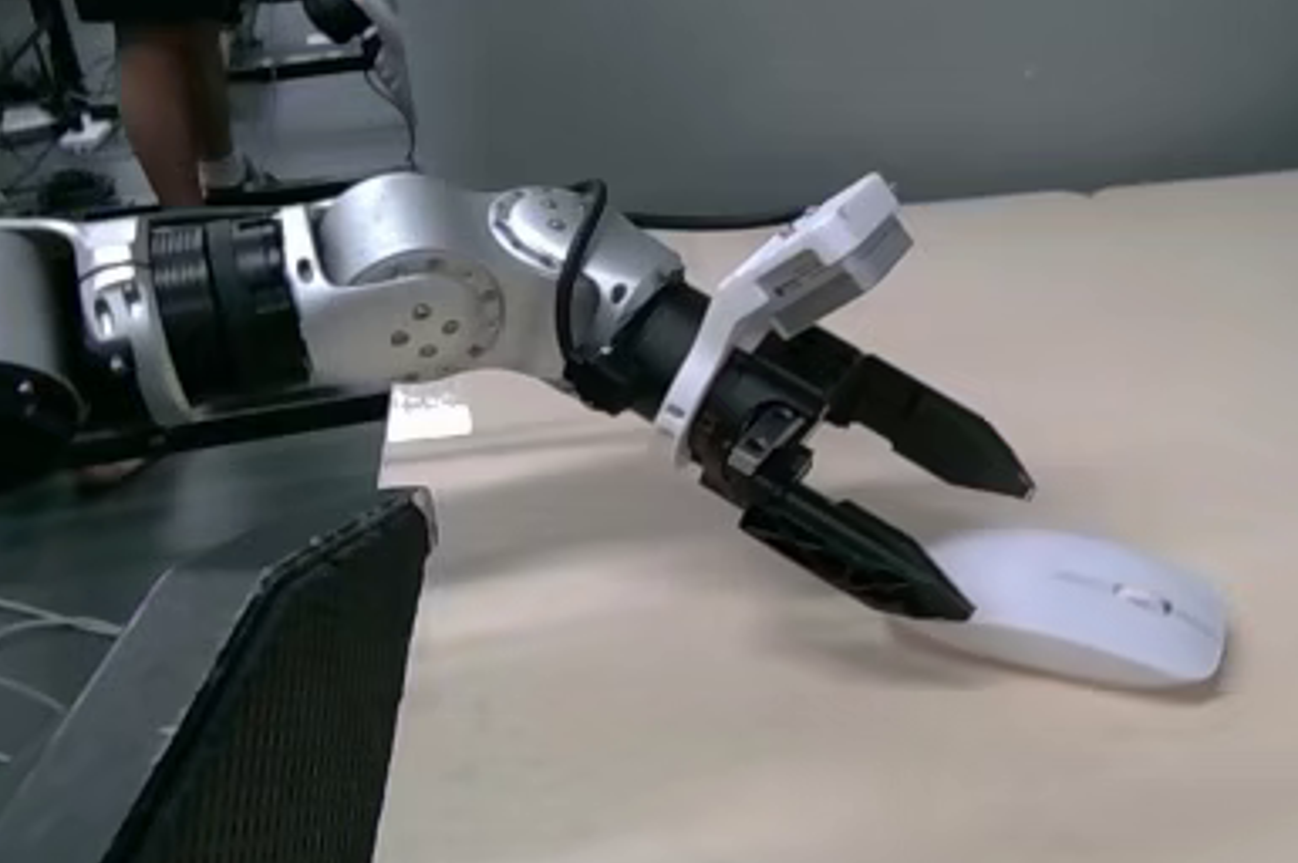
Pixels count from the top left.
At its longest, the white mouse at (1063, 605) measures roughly 3 inches.
